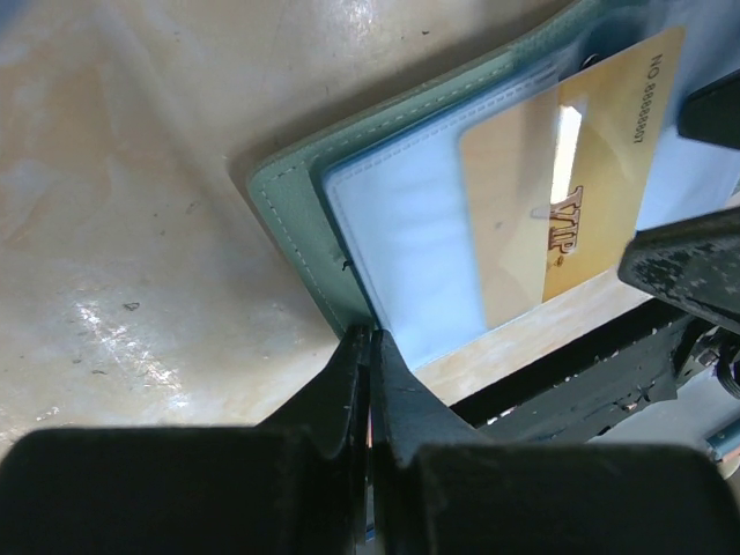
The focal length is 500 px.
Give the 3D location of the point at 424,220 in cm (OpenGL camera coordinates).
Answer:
(1.3, 1.3, -11.8)

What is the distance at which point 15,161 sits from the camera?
0.263 ft

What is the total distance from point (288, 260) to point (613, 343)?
0.21 m

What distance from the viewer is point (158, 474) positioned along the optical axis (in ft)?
0.10

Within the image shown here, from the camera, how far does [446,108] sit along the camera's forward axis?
102 mm

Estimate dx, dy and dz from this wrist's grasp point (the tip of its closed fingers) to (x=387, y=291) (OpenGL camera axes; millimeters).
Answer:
(5, 16, 19)

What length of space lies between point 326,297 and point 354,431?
56 millimetres

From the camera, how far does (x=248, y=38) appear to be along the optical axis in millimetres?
83

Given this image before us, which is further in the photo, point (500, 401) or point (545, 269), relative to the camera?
point (500, 401)

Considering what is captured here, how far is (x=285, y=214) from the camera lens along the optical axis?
0.11 metres

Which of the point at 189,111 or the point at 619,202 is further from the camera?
the point at 619,202

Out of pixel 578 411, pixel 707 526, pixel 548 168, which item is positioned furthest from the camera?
pixel 578 411

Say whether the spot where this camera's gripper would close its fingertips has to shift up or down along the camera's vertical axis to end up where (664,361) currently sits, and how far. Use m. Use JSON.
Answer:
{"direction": "down", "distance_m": 0.032}

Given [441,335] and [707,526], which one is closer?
[707,526]

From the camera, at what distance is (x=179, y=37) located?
0.256ft

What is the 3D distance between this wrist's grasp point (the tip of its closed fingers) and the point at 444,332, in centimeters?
2.5

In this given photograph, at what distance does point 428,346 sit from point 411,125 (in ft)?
0.26

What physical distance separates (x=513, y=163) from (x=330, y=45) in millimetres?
51

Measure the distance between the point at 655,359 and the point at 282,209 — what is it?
27.1 cm

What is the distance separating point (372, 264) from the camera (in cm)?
12.1

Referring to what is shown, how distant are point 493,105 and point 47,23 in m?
0.08

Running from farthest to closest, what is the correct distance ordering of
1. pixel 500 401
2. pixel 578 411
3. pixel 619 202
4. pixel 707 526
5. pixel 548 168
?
pixel 578 411 > pixel 500 401 > pixel 619 202 > pixel 548 168 > pixel 707 526

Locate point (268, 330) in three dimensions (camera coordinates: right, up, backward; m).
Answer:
(-0.027, -0.014, -0.136)

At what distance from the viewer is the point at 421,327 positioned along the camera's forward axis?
0.15m

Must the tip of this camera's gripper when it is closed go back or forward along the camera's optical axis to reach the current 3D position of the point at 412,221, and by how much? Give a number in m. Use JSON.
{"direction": "back", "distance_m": 0.033}

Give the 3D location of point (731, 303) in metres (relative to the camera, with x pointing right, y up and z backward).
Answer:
(0.077, -0.006, -0.105)

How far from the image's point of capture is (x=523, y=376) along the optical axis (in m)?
0.25
